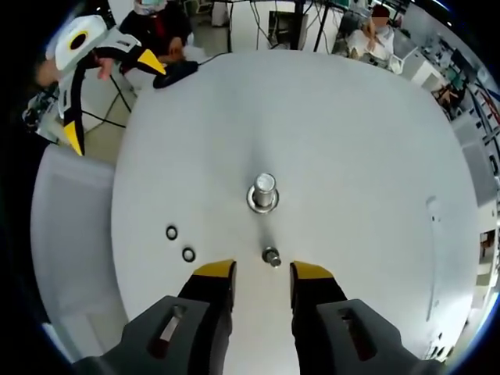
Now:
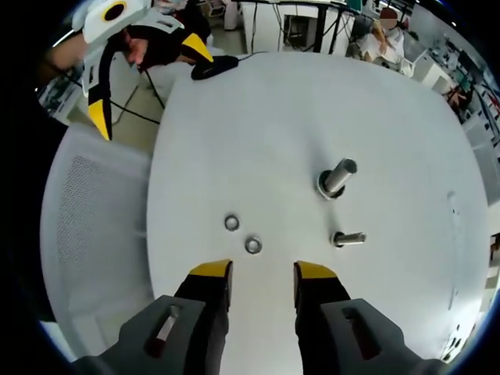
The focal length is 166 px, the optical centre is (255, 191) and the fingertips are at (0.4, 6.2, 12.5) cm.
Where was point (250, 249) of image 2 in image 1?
[186, 257]
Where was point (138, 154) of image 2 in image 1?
[105, 168]
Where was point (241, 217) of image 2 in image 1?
[178, 228]
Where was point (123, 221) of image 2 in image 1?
[94, 228]
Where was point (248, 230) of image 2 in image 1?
[184, 240]
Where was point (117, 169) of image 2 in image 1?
[87, 183]
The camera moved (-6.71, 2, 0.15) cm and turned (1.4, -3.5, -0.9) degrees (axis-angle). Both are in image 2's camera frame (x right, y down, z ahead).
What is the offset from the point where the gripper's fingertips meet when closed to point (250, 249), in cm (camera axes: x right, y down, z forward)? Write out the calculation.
Match in image 1: (186, 257)
Lens distortion: too large to triangulate
Estimated depth ≈ 18.1 cm
Right of the camera ≈ -0.6 cm
Down from the camera ≈ 6.6 cm
Offset = (right, down, depth) − fingertips = (-0.6, 6.6, 18.1) − (0.4, 6.2, 12.5) = (-1.0, 0.4, 5.6) cm
Between the fingers? no
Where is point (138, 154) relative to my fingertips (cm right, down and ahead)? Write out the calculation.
Match in image 1: (105, 168)
Lens distortion: too large to triangulate
Estimated depth ≈ 22.1 cm
Right of the camera ≈ -19.5 cm
Down from the camera ≈ -6.1 cm
Offset = (right, down, depth) − fingertips = (-19.5, -6.1, 22.1) − (0.4, 6.2, 12.5) = (-19.9, -12.3, 9.6) cm
Between the fingers? no
